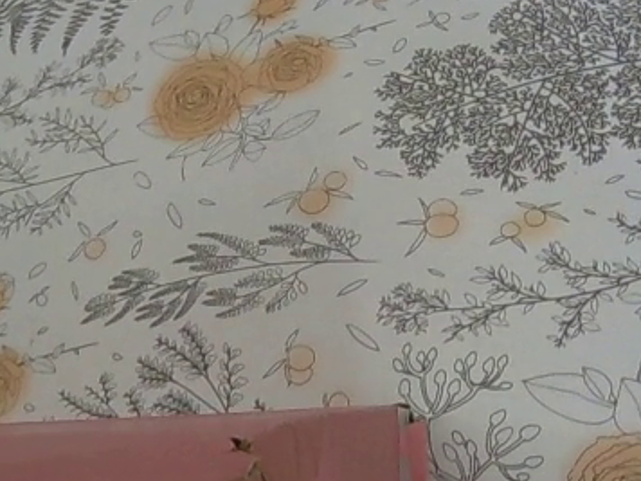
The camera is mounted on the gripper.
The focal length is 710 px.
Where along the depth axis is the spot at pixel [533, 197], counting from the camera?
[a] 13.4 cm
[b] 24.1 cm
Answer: b
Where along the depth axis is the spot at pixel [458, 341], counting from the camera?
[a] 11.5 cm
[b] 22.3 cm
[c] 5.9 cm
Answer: b
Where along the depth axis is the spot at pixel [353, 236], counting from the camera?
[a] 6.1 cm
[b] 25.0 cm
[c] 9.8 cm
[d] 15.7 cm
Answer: b
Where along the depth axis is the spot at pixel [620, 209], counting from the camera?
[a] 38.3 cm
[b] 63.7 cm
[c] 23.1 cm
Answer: c
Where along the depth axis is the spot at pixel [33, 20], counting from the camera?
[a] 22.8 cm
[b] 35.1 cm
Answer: b
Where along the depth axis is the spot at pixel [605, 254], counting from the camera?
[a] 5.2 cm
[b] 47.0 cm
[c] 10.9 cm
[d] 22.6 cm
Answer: d
